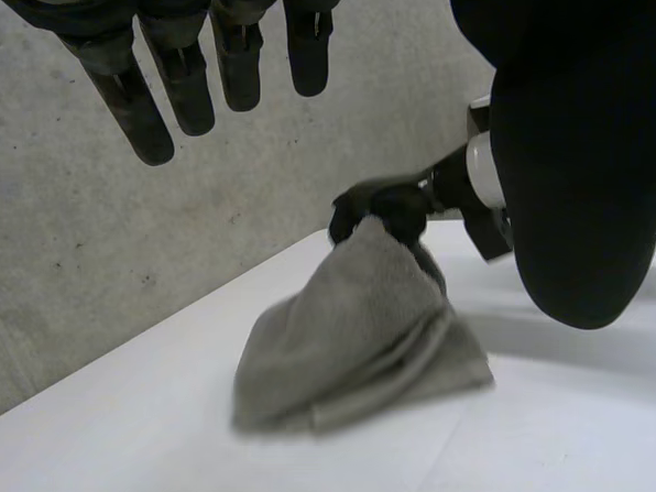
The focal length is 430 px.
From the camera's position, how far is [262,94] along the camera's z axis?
35.44 inches

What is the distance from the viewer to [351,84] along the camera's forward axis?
1132 millimetres

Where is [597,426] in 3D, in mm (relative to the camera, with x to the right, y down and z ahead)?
(189, 127, 300)

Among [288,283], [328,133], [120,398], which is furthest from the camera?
[328,133]

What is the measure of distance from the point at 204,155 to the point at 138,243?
0.672 ft

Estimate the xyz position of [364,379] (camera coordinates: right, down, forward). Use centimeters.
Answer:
(3.3, 12.0, 38.5)

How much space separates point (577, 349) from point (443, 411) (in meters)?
0.138

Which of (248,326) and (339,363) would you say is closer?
(339,363)

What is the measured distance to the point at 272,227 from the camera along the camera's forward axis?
0.922 metres

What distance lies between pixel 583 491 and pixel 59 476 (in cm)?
43.7

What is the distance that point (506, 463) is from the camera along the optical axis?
0.290 m

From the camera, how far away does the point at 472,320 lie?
1.552 ft

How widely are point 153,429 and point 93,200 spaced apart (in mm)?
378

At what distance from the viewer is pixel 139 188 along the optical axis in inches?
27.56

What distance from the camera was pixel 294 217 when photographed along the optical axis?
3.197ft

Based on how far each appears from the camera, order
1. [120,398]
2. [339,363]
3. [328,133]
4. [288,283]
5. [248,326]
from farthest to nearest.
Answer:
[328,133] > [288,283] > [248,326] > [120,398] > [339,363]

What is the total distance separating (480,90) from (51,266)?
1703 mm

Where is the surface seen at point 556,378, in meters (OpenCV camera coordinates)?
(0.190, 0.110, 0.356)

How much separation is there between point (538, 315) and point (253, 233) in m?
0.580

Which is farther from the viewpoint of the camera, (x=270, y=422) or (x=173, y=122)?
(x=173, y=122)

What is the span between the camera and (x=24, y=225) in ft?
1.895

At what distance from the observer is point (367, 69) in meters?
1.183

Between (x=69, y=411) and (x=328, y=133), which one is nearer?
(x=69, y=411)
